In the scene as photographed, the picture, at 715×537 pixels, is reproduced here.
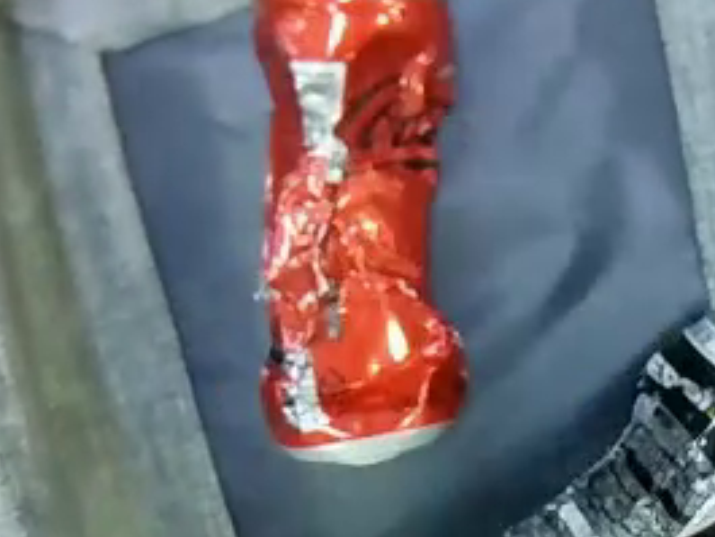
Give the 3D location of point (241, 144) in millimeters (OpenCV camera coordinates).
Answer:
(-35, -37, 287)

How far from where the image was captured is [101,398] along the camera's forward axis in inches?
11.28

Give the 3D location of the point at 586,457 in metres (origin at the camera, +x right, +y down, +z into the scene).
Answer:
(0.069, 0.057, 0.290)

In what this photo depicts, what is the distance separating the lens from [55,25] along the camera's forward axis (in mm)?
280

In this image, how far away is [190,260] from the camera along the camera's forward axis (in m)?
0.29

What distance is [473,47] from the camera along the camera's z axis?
10.84 inches

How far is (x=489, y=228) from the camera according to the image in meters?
0.28

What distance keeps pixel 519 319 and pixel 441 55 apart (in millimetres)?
88

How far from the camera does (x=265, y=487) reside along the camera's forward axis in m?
0.30

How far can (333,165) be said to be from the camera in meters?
0.24

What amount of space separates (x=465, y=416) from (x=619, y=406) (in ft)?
0.15

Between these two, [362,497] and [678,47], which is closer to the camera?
[678,47]

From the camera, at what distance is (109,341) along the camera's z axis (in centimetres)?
29.2

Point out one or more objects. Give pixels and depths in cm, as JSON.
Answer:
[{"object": "red can", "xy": [349, 214], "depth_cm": 24.0}, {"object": "black can", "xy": [638, 535], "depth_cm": 25.1}]

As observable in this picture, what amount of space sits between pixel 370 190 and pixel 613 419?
10.9 cm

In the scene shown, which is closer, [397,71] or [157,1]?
[397,71]

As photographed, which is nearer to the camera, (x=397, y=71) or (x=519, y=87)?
(x=397, y=71)

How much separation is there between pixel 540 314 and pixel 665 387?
44mm
